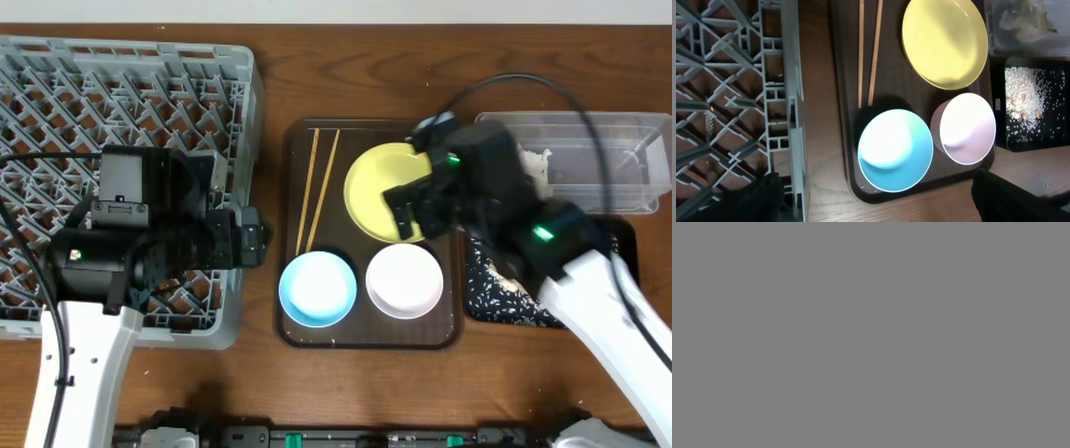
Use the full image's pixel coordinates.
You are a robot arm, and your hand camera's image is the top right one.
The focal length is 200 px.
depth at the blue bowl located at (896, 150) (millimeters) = 334
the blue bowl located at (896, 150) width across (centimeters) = 11.6
